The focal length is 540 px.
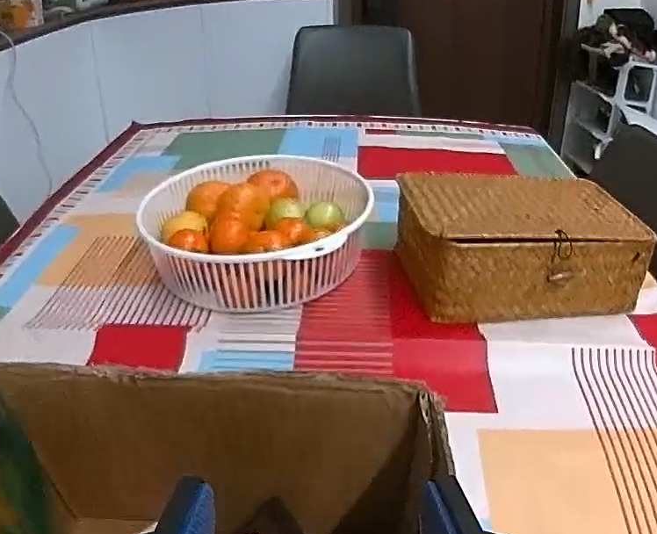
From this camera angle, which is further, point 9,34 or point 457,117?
point 457,117

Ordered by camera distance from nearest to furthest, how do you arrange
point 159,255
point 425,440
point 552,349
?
point 425,440 < point 552,349 < point 159,255

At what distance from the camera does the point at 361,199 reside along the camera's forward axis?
606mm

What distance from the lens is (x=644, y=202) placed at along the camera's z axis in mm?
706

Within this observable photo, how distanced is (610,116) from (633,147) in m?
1.27

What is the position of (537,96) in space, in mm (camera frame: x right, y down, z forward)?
(943, -800, 2261)

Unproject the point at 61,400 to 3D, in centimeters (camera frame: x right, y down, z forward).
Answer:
(-13.8, 6.6, 24.9)

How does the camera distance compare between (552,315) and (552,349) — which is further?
(552,315)

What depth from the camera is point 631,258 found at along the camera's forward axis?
19.43 inches

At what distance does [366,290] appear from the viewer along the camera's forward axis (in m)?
0.56

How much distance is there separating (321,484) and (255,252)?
0.872 ft

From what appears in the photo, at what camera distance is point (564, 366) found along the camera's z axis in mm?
456

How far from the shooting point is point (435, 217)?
0.50m

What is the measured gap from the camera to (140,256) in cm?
62.9

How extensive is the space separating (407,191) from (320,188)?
15.4cm

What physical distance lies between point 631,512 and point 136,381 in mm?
346

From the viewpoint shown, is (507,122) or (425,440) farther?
(507,122)

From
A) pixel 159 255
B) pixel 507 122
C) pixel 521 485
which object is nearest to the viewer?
pixel 521 485

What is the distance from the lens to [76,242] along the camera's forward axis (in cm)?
66.8

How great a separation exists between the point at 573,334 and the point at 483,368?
4.66 inches

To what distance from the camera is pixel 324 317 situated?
1.707ft

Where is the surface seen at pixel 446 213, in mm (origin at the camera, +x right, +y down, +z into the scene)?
(111, -52, 505)

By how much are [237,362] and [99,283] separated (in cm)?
22.5
